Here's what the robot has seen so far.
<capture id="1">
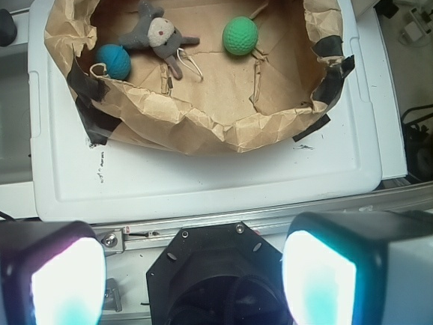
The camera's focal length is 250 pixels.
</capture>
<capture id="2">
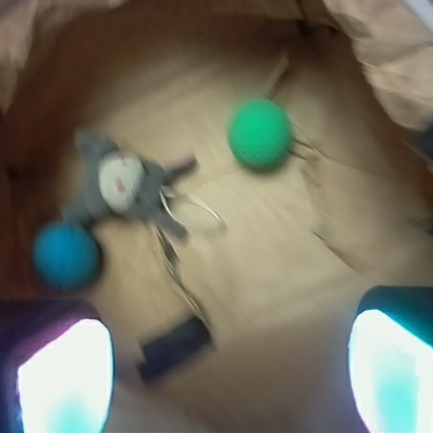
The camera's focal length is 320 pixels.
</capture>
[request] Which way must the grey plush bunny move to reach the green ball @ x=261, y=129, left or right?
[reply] Right
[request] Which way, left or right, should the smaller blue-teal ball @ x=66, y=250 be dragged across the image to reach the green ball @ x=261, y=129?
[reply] Right
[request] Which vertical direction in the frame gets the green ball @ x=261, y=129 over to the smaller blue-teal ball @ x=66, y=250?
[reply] Down
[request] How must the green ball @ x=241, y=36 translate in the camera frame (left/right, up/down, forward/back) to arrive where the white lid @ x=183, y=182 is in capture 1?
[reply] 6.5cm to the left, 16.2cm down, 0.8cm forward
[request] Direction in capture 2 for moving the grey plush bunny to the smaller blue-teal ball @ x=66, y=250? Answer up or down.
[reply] Down
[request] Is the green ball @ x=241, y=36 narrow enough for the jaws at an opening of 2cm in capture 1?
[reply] Nope
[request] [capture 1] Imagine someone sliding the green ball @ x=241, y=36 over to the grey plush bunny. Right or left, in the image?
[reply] Left
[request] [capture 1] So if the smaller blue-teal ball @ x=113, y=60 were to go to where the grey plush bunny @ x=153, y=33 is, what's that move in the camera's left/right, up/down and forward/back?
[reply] 4.4cm to the right, 2.8cm up, 0.4cm back
